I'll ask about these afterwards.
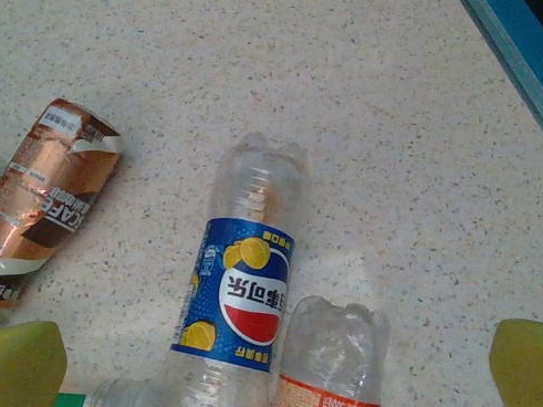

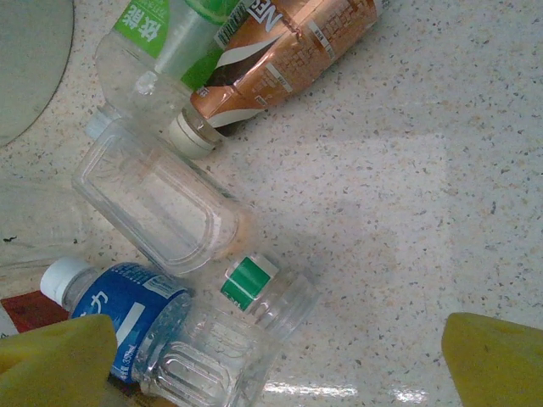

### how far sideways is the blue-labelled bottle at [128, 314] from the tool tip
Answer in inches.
3.3 in to the left

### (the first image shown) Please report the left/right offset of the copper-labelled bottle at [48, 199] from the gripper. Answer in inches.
5.6 in to the left

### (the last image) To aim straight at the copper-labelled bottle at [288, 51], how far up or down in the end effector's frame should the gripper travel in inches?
2.7 in up

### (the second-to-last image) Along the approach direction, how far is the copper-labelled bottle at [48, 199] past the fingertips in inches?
roughly 6.7 in

